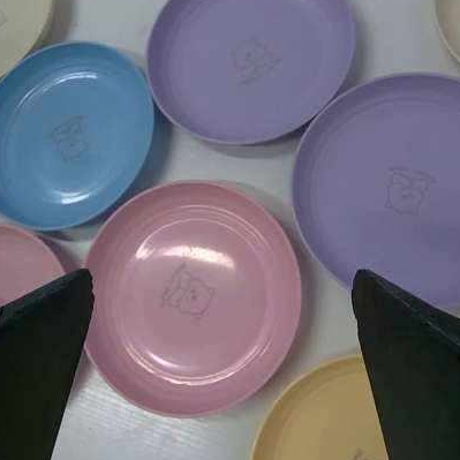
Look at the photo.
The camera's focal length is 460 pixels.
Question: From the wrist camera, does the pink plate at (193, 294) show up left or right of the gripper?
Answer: Left.

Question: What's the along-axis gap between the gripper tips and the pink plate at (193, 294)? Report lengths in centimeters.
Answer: 12.8 cm.

